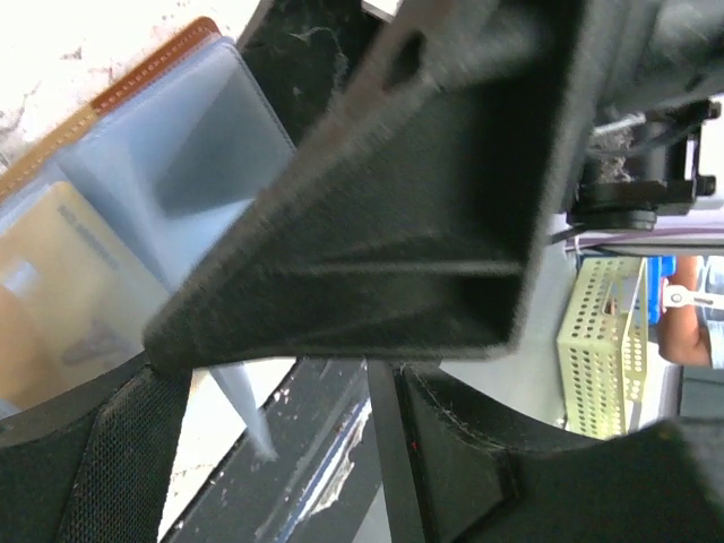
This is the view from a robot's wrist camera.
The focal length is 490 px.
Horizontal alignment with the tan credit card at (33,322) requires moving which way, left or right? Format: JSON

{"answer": "left"}

